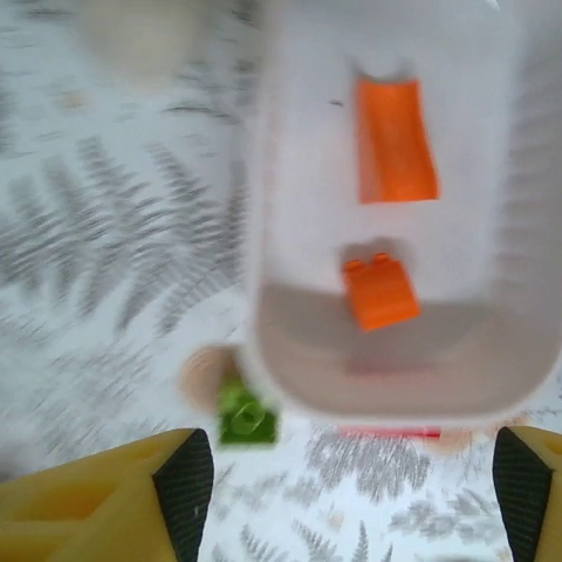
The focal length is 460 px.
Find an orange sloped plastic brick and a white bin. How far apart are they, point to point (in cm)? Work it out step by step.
Orange sloped plastic brick: pixel (382, 297), depth: about 23.7 cm
White bin: pixel (515, 73), depth: about 26.0 cm
Offset in the image plane: about 15.1 cm
Depth offset = 26.0 - 23.7 = 2.3 cm
Distance = sqrt(offset in the image plane^2 + depth offset^2) = sqrt(15.1^2 + 2.3^2) = 15.3 cm
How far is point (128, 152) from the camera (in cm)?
23.0
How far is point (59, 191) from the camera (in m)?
0.225
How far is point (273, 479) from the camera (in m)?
0.268
